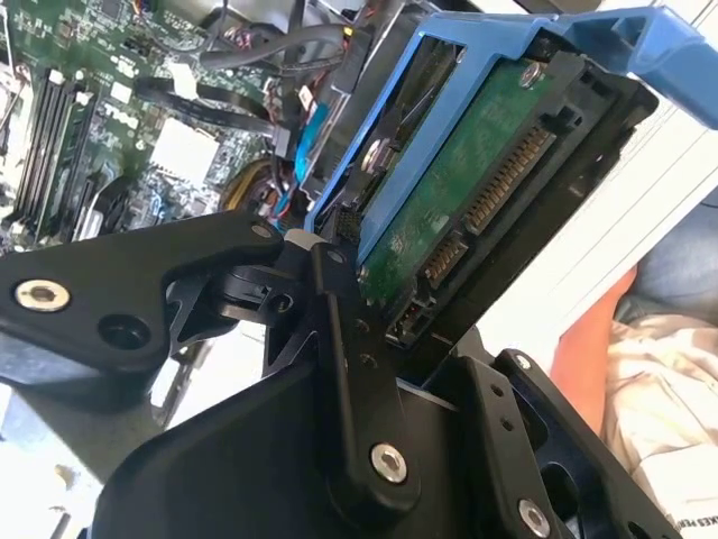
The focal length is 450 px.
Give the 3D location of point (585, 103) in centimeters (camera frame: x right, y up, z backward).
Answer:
(4.2, 3.0, -8.1)

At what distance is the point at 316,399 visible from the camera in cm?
7.7

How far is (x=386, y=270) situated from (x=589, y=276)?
437 mm

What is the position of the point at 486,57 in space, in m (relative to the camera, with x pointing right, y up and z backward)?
(0.031, 0.051, -0.107)

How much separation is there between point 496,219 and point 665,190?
0.437 metres

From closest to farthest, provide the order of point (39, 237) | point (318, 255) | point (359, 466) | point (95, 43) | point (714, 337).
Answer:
point (359, 466) → point (318, 255) → point (95, 43) → point (39, 237) → point (714, 337)

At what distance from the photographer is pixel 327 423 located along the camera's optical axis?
0.232ft

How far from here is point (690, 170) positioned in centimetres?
42.1

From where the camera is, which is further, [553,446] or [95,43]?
[95,43]

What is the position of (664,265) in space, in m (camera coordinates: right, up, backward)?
(0.507, 0.005, -0.727)

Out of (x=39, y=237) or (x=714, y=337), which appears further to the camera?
(x=714, y=337)

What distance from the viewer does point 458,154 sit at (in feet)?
0.351

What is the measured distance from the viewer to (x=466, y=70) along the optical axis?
115 millimetres

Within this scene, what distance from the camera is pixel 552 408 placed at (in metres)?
0.104

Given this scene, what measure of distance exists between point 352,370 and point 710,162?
0.493 m

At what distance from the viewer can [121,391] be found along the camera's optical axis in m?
0.063

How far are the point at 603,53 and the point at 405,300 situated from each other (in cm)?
6.4

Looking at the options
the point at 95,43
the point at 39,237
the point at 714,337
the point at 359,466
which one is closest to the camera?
the point at 359,466

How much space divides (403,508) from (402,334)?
0.169 feet

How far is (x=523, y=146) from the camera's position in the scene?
8.8 cm

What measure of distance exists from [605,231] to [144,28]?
45.2cm

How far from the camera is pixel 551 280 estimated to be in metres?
0.477

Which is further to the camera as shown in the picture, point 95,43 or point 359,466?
point 95,43
